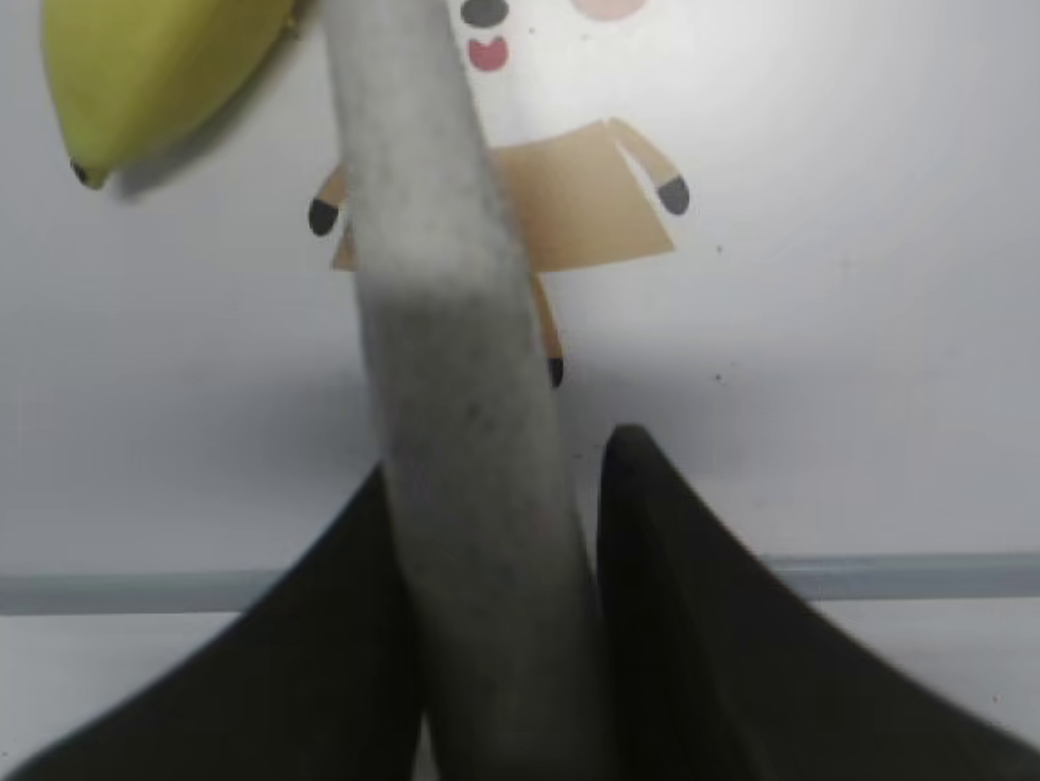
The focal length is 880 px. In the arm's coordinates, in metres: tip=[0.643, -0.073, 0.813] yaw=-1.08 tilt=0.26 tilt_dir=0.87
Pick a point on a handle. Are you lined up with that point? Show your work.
Handle: pixel (434, 287)
Going straight down, the gripper lands at: (524, 510)
Error right in the image ≈ -0.006 m
Error up in the image ≈ 0.035 m
Image right, in the arm's axes = (cos(yaw), sin(yaw)) = (cos(-1.08), sin(-1.08)) = (0.471, -0.882)
Image up, in the arm's axes = (-sin(yaw), cos(yaw)) = (0.882, 0.471)
Move = error right × image right + error up × image up = -0.006 × (0.471, -0.882) + 0.035 × (0.882, 0.471) = (0.028, 0.022) m
Target = tip + move = (0.643, -0.073) + (0.028, 0.022) = (0.671, -0.051) m
Distance to move = √(0.028² + 0.022²) = 0.036 m
Lined up (within 0.02 m)? 0.036 ≥ 0.02, so no
